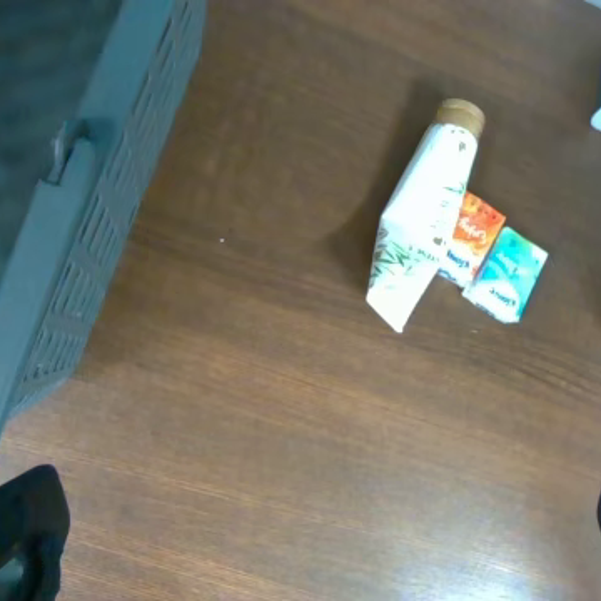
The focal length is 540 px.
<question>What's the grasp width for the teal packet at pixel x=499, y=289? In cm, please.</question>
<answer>around 5.0 cm</answer>
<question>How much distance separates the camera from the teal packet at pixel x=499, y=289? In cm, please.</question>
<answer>around 48.8 cm</answer>
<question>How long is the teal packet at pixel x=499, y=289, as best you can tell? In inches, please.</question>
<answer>around 3.0 in</answer>
